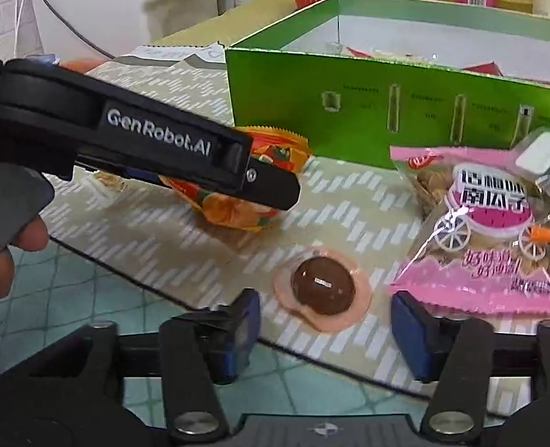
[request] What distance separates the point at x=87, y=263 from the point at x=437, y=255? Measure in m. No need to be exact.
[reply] 0.17
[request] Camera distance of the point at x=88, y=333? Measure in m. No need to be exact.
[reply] 0.08
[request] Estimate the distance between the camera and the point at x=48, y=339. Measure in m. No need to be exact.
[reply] 0.18
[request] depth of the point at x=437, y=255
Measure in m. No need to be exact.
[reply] 0.17
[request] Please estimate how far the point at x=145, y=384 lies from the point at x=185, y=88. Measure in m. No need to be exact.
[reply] 0.31
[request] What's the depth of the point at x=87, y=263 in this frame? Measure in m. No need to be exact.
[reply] 0.22
